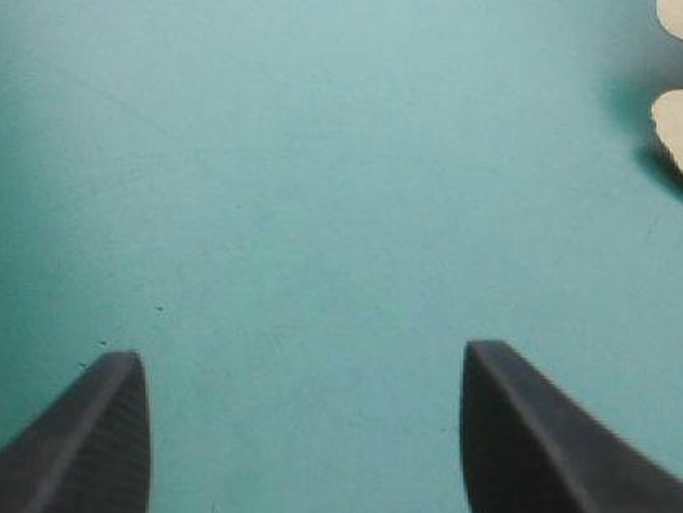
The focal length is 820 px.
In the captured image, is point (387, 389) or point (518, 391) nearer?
point (518, 391)

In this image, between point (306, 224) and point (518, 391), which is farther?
point (306, 224)

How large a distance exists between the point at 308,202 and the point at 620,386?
0.17 m

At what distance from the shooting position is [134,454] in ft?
0.36

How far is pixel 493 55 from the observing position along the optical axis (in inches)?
20.21

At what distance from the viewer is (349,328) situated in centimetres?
36.9

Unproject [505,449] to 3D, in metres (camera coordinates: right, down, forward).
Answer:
(0.019, 0.023, 0.102)

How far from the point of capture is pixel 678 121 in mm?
454

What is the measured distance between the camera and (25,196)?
409 mm

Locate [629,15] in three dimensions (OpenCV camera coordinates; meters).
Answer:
(0.193, -0.163, 0.554)

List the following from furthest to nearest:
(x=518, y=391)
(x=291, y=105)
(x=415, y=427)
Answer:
(x=291, y=105) → (x=415, y=427) → (x=518, y=391)

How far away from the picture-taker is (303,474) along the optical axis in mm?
323

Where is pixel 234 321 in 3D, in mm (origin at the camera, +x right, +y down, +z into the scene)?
(-48, 29, 365)

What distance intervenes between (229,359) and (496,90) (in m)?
0.24

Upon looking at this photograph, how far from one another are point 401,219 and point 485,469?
12.12 inches

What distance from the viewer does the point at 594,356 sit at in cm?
36.9

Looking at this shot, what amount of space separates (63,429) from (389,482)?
0.24 metres

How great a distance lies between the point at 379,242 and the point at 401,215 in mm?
22

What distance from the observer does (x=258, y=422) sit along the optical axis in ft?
1.10

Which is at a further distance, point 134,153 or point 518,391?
point 134,153

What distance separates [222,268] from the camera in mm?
385

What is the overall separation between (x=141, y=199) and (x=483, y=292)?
17.6 centimetres

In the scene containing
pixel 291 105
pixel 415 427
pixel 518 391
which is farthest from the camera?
pixel 291 105
